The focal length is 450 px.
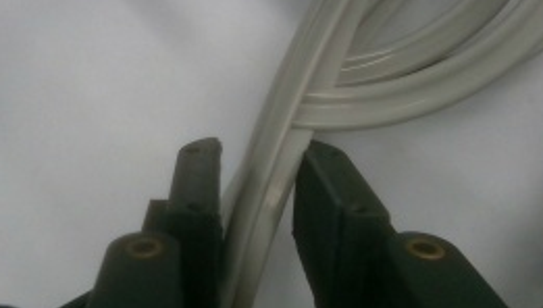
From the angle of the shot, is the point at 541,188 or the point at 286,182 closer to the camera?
the point at 286,182

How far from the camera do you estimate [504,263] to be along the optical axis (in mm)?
138

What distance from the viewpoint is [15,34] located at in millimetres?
155

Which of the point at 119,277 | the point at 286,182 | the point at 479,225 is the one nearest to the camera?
the point at 119,277

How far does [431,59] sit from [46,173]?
12.3 centimetres

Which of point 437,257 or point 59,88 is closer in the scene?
point 437,257

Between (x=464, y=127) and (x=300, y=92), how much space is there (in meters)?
0.06

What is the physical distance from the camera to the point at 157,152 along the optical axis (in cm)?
14.6

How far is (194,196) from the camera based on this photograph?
0.08 meters

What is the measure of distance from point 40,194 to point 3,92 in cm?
4.1

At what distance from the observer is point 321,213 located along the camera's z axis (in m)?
0.09

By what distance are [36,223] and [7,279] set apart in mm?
20

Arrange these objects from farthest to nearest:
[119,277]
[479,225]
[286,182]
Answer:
[479,225] → [286,182] → [119,277]

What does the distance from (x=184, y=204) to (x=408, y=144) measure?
0.290 ft

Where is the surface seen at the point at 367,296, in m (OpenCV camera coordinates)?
(0.015, 0.023, 0.076)

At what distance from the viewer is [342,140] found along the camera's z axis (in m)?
0.14

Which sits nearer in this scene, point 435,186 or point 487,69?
point 487,69

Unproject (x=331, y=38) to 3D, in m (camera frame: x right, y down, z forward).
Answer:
(0.014, -0.028, 0.110)

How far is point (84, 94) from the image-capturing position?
15.0 cm

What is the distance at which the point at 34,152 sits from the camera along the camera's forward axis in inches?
5.80

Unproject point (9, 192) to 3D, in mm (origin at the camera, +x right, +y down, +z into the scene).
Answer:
(-90, 13, 145)

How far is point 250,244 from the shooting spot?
0.10m

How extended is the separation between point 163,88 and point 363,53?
6.7 cm
